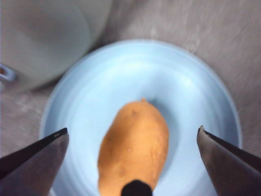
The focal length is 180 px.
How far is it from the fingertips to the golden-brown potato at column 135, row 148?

20 millimeters

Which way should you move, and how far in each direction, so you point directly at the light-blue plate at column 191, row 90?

right by 66 millimeters, then up by 5 millimeters

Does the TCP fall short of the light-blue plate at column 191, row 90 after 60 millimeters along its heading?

yes

